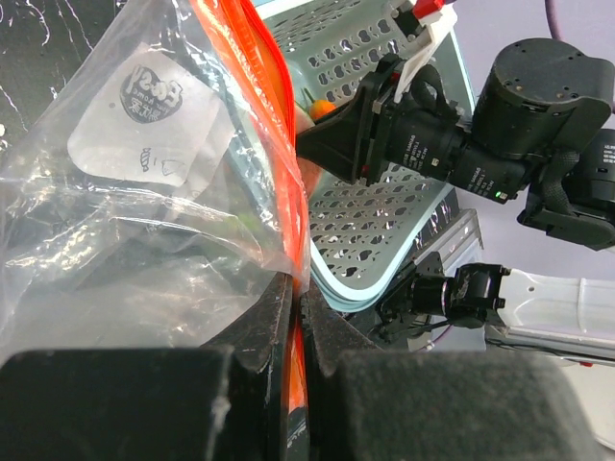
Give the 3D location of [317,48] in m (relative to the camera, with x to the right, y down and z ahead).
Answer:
(0.019, -0.204, 0.413)

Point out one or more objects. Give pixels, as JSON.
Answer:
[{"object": "bag", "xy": [126, 221]}]

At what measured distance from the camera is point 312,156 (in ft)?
1.224

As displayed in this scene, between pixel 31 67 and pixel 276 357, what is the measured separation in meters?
0.310

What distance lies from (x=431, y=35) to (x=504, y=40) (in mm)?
496

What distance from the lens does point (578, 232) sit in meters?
0.270

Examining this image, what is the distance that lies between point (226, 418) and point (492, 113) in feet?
0.869

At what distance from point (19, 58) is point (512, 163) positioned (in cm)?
36.2

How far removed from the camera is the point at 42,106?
27.3 centimetres

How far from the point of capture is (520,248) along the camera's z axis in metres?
0.763

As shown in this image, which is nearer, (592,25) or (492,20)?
(592,25)

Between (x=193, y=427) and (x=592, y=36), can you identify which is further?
(x=592, y=36)

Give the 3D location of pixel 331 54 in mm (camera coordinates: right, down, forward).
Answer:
(34, -200, 419)

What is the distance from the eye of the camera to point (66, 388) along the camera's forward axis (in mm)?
32

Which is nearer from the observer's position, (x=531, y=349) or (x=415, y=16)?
(x=415, y=16)

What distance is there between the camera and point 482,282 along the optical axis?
50.5cm

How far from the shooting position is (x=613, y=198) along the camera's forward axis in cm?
25.3

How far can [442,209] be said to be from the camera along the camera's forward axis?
0.709 meters
